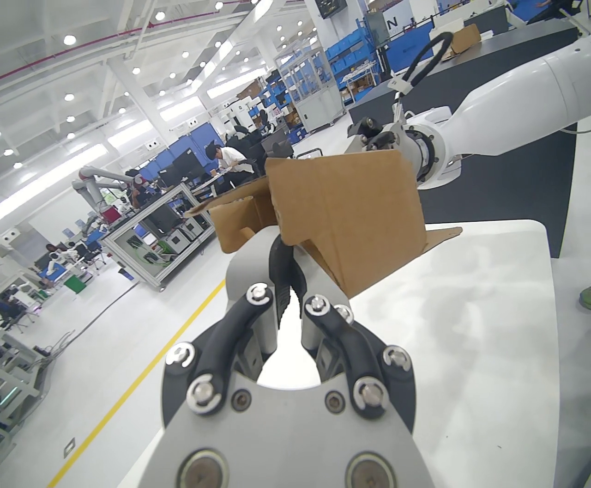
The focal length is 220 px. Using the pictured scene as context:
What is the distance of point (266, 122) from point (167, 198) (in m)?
2.634

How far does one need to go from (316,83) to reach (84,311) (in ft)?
21.858

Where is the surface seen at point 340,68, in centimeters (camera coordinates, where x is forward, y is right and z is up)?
(530.7, 131.4, 442.4)

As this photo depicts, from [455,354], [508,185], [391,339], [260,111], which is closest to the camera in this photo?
[455,354]

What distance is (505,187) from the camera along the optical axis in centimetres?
80.4

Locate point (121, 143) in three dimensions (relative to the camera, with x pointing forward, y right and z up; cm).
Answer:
(683.4, -539.0, 330.0)

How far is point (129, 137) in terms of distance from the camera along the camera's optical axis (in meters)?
6.925

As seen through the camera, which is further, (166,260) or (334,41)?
(334,41)

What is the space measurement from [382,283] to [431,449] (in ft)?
0.911

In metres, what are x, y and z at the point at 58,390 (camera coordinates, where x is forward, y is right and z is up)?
(2.200, -2.566, -1.609)

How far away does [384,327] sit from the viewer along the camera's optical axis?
39.2cm

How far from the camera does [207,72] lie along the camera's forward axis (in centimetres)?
713.2

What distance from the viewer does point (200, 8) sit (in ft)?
18.389

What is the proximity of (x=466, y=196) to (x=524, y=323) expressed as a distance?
813mm

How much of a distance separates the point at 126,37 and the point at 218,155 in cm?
518.0

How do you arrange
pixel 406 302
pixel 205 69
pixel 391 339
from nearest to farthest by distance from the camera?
pixel 391 339 → pixel 406 302 → pixel 205 69

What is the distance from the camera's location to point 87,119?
627.9 centimetres

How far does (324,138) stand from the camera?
4.498 m

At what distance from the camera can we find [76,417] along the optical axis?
1700mm

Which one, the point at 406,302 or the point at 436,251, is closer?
the point at 406,302

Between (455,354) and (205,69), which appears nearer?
(455,354)

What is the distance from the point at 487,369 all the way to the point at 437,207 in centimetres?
89.4

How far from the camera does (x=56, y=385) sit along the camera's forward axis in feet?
7.478
